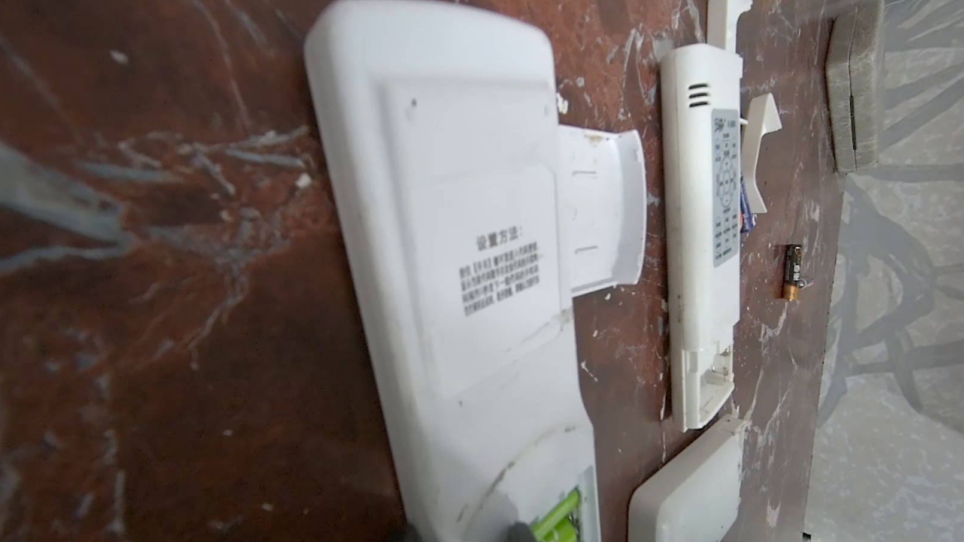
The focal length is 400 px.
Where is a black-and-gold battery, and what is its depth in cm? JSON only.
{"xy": [791, 272], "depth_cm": 33.5}
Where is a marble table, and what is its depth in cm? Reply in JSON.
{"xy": [106, 271], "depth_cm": 5.8}
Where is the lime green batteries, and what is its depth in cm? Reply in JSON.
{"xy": [557, 527], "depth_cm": 11.0}
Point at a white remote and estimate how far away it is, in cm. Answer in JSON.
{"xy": [449, 208], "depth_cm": 7.8}
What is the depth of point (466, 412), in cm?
8.6
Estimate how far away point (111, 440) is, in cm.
6.0
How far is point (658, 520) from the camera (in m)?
0.169
